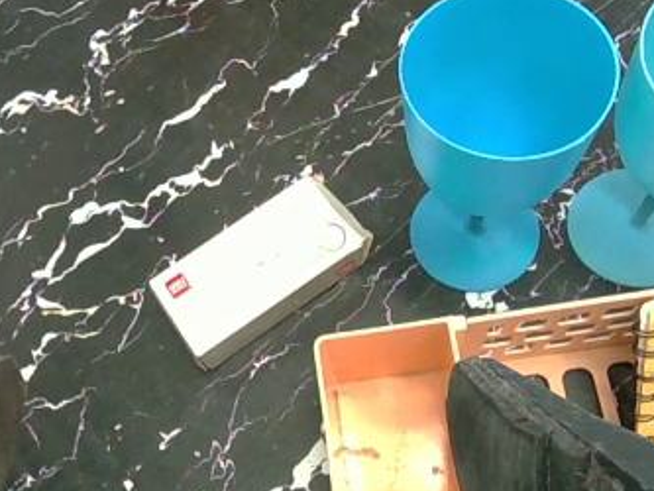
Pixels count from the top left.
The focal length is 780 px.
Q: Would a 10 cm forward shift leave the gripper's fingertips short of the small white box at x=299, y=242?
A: yes
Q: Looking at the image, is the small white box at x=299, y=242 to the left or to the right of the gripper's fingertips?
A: right
